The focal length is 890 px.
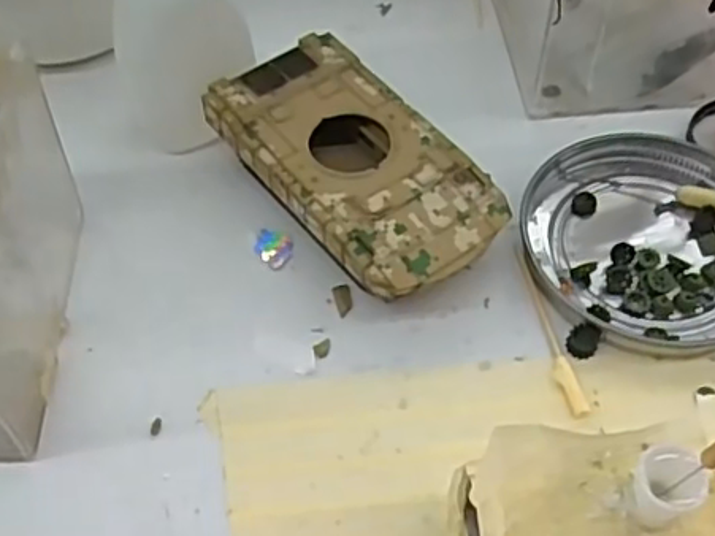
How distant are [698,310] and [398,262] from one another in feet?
0.301

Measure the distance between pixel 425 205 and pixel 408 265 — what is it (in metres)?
0.021

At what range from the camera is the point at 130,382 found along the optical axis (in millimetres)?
250

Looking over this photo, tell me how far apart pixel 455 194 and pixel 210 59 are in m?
0.090

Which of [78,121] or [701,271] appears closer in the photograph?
[701,271]

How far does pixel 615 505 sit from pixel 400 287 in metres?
0.082

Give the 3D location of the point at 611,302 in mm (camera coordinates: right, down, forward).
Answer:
(75, 10, 264)

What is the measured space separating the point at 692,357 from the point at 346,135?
0.124 m

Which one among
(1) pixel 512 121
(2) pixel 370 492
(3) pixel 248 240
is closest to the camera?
(2) pixel 370 492

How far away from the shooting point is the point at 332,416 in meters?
0.243

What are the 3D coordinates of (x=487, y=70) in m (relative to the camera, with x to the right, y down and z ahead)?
(0.048, -0.072, 0.326)

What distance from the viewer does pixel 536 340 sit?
0.256m

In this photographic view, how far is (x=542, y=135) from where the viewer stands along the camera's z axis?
0.997 feet

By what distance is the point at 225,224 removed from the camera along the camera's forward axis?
284mm

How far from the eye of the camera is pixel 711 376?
0.819 feet

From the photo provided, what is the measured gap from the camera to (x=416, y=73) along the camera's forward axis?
0.329 meters

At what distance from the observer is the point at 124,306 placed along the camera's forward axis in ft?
0.868

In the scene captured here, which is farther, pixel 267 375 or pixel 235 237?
pixel 235 237

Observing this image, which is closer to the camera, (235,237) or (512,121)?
(235,237)

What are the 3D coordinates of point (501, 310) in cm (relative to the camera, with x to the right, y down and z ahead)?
(4.3, 1.2, 26.2)

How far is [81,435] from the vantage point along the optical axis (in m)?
0.241

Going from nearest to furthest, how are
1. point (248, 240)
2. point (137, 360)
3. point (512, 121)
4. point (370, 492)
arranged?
point (370, 492), point (137, 360), point (248, 240), point (512, 121)

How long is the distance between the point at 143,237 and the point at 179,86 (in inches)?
1.91
